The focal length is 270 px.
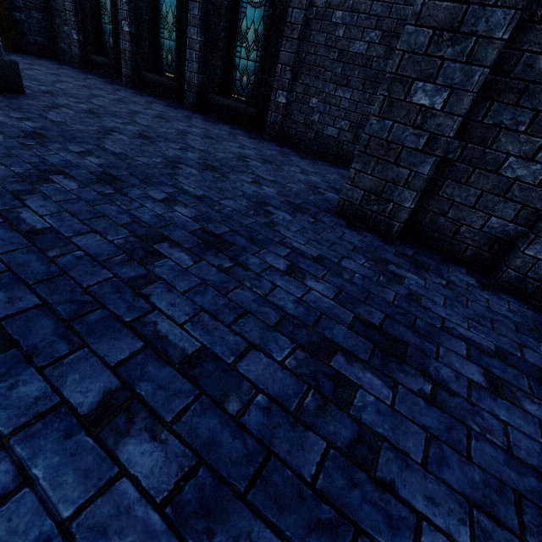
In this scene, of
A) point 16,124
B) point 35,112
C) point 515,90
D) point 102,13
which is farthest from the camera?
point 102,13

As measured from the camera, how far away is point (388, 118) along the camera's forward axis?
2836 mm

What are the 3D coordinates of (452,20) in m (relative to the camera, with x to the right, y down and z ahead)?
(1.56, -2.15, 2.33)

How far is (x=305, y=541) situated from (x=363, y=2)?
7.50 m

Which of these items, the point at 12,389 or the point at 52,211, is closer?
the point at 12,389

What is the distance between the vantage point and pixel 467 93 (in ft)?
8.01

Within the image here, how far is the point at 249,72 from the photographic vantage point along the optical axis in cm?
725

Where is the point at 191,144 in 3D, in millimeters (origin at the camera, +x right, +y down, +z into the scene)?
(-1405, -2247, 4809)

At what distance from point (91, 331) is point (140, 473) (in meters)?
0.71

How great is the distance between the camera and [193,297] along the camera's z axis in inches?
66.4

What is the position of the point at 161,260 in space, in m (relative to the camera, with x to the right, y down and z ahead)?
(-0.78, -0.07, 1.92)

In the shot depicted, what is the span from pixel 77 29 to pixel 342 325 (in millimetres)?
13929

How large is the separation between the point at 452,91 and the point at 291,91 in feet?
16.0

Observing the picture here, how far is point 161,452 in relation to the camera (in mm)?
995

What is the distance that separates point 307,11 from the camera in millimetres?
5660

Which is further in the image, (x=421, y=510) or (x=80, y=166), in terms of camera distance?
(x=80, y=166)

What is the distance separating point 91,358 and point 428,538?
1.51m

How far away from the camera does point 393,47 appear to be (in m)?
5.13

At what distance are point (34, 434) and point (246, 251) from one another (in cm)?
165

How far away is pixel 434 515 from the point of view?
103 centimetres

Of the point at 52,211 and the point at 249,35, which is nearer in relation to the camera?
the point at 52,211

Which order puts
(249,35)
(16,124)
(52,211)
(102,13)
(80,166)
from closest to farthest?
(52,211)
(80,166)
(16,124)
(249,35)
(102,13)

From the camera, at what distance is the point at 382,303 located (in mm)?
2119
